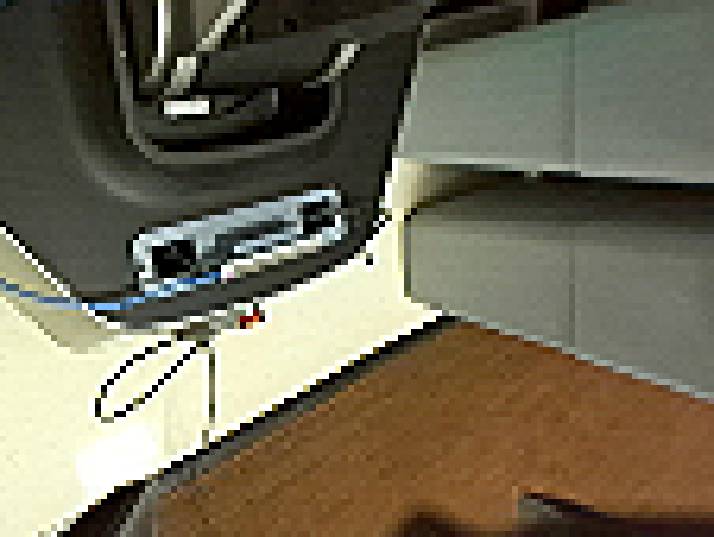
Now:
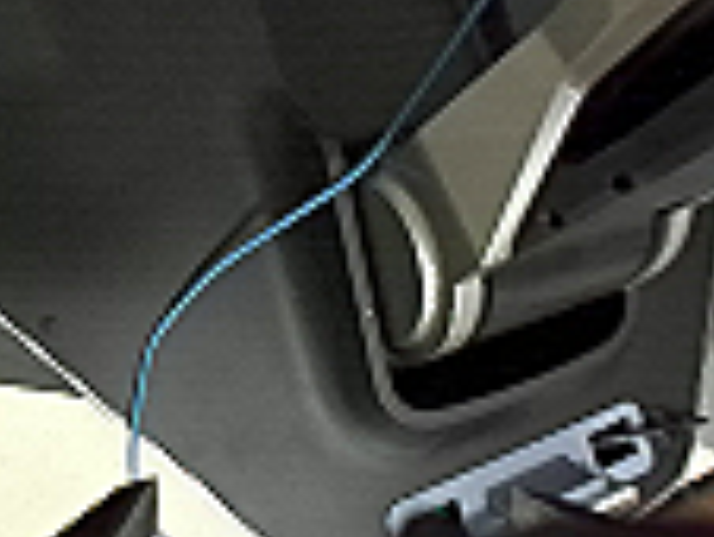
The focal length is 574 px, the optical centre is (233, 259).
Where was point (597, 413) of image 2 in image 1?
[305, 191]
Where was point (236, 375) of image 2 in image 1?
[4, 101]
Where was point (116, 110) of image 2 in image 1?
out of view
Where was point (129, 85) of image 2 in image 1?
out of view
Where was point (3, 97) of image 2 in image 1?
out of view
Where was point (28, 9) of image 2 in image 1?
out of view
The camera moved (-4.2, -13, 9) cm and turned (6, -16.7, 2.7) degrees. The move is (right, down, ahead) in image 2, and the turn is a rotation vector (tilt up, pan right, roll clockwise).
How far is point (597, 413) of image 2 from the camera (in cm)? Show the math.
Match in image 1: (305, 191)
Lens distortion: small
Without the rotation = (305, 191) rotated by (-6, 16.7, -2.7) degrees = (483, 241)
Shift in y = 241 - 413 = -172 px
Pixels from centre = 241 - 259 = -18 px
Depth = (focal length × move down - pixels from centre × move ahead) / shift = (574 × (-13) - (-18) × 9) / (-172) = (-7462 - (-162)) / (-172) = -7300 / (-172) = 42.4 cm
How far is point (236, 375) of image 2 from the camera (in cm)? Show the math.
Match in image 1: (4, 101)
Lens distortion: small
Without the rotation = (4, 101) rotated by (-6, 16.7, -2.7) degrees = (180, 179)
Shift in y = 179 - 375 = -196 px
Pixels from centre = 179 - 259 = -80 px
Depth = (focal length × move down - pixels from centre × move ahead) / shift = (574 × (-13) - (-80) × 9) / (-196) = (-7462 - (-720)) / (-196) = -6742 / (-196) = 34.4 cm
